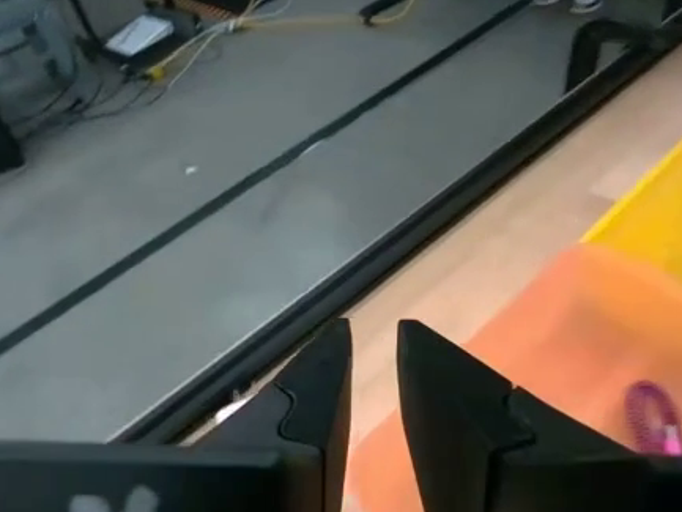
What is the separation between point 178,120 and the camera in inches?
93.03

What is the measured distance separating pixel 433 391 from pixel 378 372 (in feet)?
0.805

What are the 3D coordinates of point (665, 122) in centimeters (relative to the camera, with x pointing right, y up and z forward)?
(27.6, 11.4, 44.7)

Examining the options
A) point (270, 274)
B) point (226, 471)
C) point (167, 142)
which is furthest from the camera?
point (167, 142)

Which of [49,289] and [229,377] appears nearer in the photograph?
[229,377]

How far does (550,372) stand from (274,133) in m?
1.993

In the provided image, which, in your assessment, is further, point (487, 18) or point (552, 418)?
point (487, 18)

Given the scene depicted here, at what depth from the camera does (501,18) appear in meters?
2.592

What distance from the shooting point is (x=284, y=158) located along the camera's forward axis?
2010mm

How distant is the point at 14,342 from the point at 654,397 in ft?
5.629

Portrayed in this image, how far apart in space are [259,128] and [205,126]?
271mm

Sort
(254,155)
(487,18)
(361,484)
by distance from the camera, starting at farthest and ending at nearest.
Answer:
(487,18) → (254,155) → (361,484)

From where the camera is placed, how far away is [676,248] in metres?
0.351

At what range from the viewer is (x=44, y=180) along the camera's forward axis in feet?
7.081

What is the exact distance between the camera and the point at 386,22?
109.43 inches

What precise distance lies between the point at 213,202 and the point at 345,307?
1605mm

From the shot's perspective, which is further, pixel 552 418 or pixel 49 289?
pixel 49 289

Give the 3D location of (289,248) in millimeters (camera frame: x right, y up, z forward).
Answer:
(-170, 25, 1640)

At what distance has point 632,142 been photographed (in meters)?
0.435

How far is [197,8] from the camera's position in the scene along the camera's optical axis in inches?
133.18

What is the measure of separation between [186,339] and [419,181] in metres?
0.930

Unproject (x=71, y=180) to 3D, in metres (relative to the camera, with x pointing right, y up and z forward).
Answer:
(-1.163, 0.326, 2.128)

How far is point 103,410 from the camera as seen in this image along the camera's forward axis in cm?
130.9
